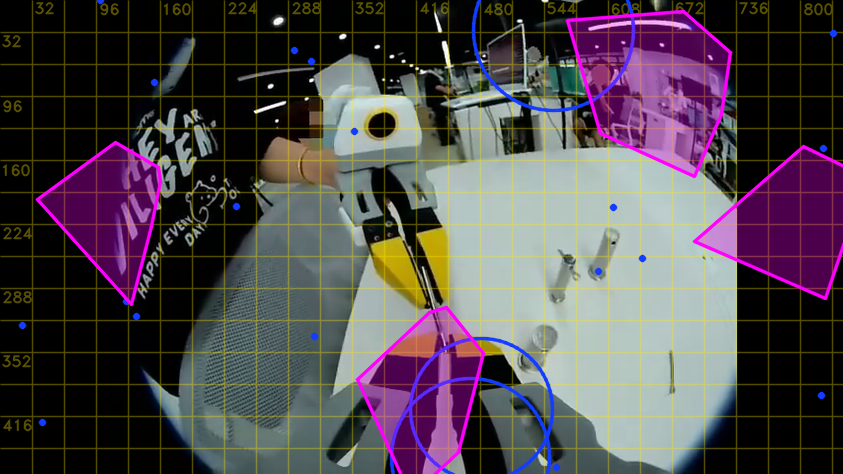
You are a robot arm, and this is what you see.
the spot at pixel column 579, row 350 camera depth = 146mm
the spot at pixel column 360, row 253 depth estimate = 372mm
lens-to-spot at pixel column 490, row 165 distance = 493mm
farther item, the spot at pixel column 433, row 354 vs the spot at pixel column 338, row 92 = the spot at pixel column 338, row 92
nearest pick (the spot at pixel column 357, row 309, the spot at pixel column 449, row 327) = the spot at pixel column 449, row 327
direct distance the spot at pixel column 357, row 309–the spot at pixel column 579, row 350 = 268mm
